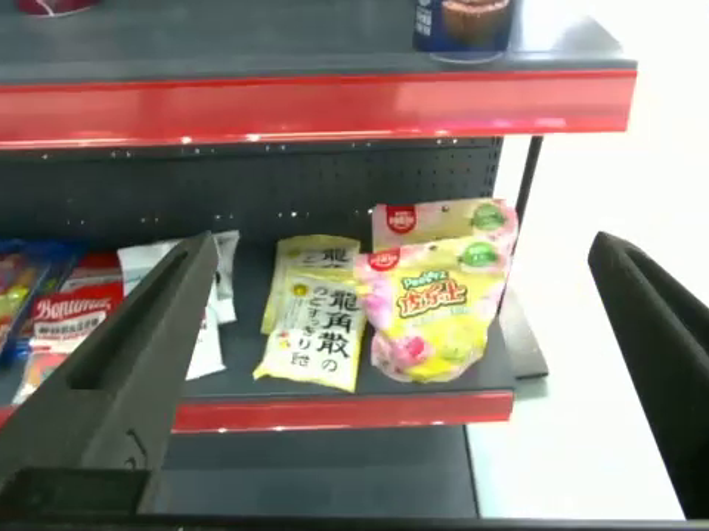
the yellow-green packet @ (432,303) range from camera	21.3 in.
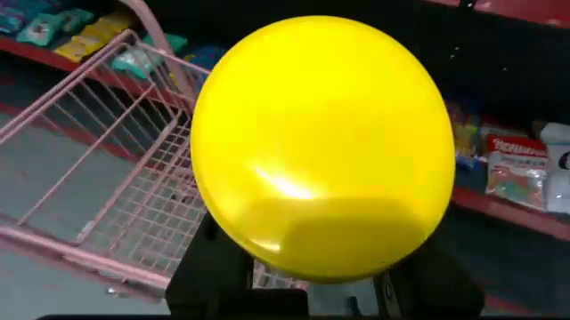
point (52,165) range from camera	49.8 in.
